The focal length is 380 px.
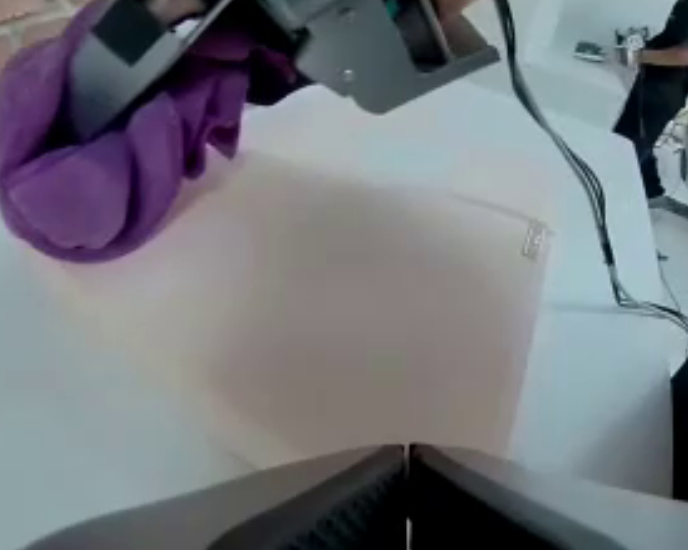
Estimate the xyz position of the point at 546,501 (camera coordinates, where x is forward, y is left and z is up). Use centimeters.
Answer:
(6.9, -4.2, -5.0)

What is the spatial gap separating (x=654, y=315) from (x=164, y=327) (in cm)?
35.4

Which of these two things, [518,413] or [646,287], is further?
[646,287]

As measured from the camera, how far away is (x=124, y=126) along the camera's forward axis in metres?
0.139

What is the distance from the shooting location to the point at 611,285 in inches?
10.68

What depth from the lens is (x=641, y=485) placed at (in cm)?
14.9

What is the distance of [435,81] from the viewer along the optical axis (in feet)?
0.453

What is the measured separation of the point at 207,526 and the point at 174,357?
14.9 cm

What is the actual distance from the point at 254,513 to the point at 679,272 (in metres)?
2.321

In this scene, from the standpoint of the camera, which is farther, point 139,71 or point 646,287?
point 646,287

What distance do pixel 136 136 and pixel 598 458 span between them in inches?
10.53

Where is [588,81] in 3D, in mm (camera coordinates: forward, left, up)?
(998, -783, 642)

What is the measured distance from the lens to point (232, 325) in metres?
0.221

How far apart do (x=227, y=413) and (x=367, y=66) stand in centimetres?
16.7

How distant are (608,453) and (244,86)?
0.863 feet

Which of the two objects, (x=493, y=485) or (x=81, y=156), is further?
(x=81, y=156)

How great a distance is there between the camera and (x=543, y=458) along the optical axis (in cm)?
16.7

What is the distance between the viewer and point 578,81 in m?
1.015

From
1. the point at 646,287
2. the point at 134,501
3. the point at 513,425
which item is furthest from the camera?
the point at 646,287

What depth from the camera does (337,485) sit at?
8.6 centimetres

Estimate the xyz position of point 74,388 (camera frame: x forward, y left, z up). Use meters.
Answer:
(0.185, 0.146, -0.060)

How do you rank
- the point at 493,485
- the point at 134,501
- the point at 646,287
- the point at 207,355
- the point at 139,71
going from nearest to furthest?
1. the point at 493,485
2. the point at 139,71
3. the point at 134,501
4. the point at 207,355
5. the point at 646,287

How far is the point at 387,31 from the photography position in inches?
4.78
